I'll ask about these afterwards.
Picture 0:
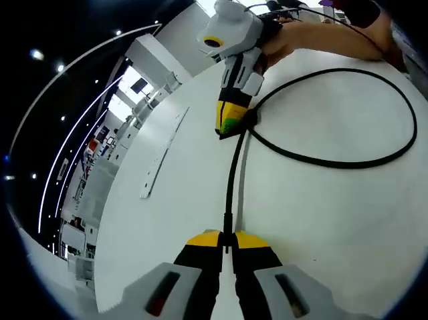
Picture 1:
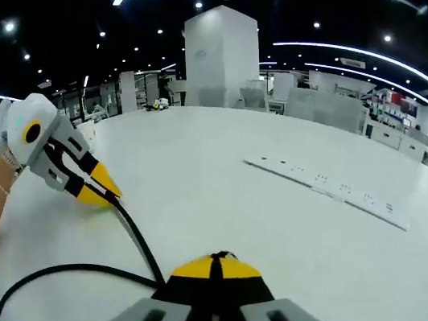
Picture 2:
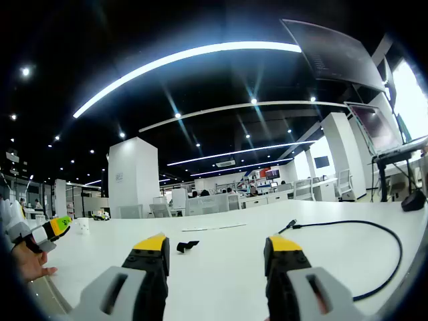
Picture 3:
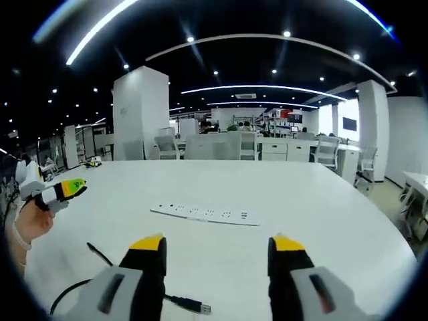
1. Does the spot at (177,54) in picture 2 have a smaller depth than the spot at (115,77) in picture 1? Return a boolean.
true
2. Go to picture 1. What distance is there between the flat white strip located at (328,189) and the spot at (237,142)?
about 23.5 centimeters
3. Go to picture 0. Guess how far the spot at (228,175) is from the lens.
about 16.4 centimeters
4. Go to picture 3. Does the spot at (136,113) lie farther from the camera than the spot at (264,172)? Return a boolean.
true
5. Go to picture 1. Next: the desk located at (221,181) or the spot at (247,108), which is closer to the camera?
the desk located at (221,181)
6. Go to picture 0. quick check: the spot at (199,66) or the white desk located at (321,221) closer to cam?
the white desk located at (321,221)
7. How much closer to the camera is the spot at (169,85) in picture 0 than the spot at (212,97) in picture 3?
240.2 centimeters
